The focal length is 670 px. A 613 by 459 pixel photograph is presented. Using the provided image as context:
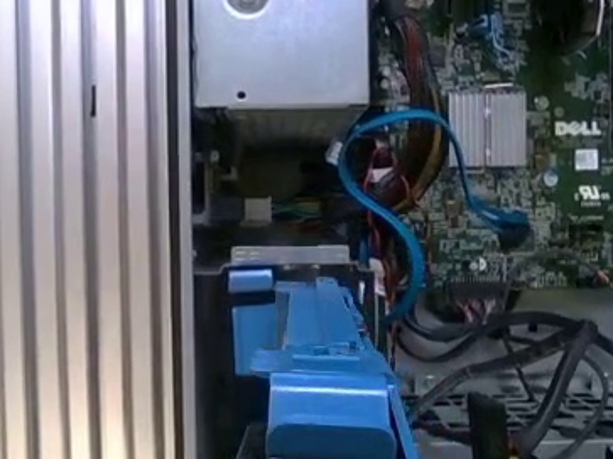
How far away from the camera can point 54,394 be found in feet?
1.286

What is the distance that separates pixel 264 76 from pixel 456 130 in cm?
17.4

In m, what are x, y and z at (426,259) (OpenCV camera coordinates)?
(0.068, 0.017, 0.388)

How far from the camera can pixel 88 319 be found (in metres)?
0.395

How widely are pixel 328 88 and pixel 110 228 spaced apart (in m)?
0.207

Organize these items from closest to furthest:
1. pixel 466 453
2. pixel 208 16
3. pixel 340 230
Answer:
pixel 208 16
pixel 466 453
pixel 340 230

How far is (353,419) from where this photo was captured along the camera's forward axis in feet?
0.354

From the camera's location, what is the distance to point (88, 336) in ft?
1.294

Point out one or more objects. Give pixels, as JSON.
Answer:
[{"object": "looped blue wire", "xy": [399, 178]}]

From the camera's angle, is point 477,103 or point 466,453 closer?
point 466,453

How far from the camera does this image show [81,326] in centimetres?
39.4

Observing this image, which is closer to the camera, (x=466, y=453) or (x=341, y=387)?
(x=341, y=387)

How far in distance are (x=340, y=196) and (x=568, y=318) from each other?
0.170 meters

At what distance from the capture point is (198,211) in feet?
0.846

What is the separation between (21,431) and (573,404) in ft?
1.055

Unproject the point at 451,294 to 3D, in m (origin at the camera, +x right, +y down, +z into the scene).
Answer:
(0.082, 0.037, 0.386)

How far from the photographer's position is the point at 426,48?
1.054 feet

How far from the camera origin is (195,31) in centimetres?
23.5
